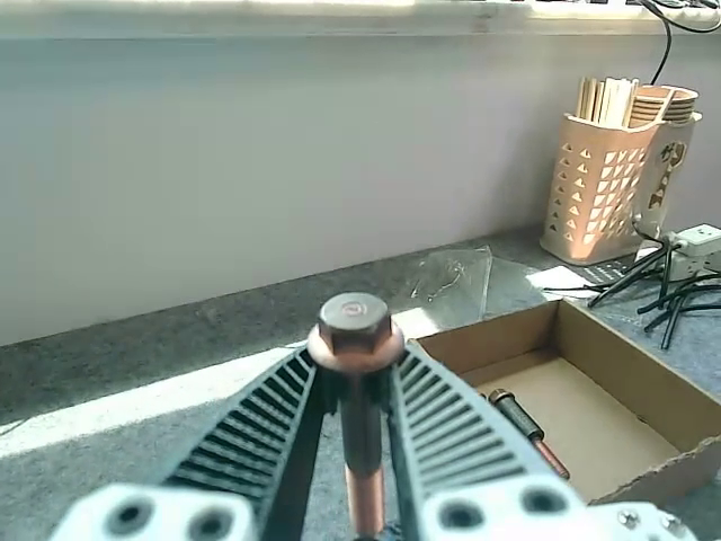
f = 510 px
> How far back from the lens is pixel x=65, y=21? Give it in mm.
319 millimetres
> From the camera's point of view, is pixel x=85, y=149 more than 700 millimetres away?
no
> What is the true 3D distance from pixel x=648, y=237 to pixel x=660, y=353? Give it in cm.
20.2 centimetres
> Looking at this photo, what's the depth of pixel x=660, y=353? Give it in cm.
44.1 centimetres
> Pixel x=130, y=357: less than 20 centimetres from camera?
no
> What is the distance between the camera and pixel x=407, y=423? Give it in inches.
3.7 inches
